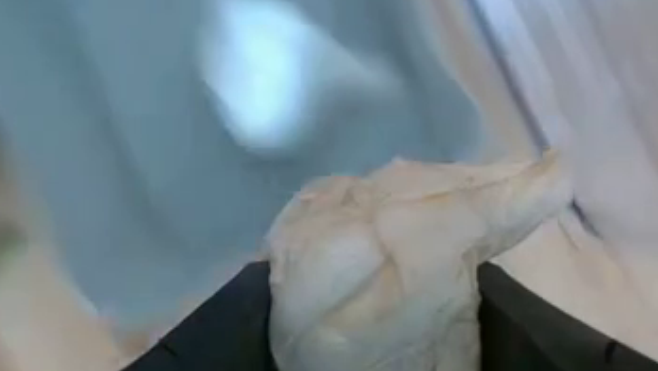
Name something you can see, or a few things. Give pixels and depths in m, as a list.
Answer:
- white garlic bulb [386, 298]: 0.090 m
- grey-blue basket [36, 127]: 0.207 m

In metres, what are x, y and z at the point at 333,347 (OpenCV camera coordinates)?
(0.001, 0.023, 0.089)

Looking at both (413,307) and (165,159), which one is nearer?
(413,307)

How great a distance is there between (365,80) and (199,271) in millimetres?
107

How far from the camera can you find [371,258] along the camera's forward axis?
0.091 metres

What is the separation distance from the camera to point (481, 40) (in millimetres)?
249

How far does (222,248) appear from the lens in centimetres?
26.1

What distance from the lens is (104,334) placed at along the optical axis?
270 mm

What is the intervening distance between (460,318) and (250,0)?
190 millimetres

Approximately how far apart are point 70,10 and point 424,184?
20.4 cm

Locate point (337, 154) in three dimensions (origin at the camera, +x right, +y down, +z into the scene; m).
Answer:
(0.003, -0.013, 0.254)

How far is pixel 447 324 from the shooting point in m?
0.091

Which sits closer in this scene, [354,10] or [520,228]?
[520,228]

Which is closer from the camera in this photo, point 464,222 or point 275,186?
point 464,222

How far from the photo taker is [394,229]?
0.095 metres

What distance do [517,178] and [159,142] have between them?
7.01 inches

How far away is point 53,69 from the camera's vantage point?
23.5 centimetres

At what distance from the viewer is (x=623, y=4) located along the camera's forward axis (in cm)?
24.6
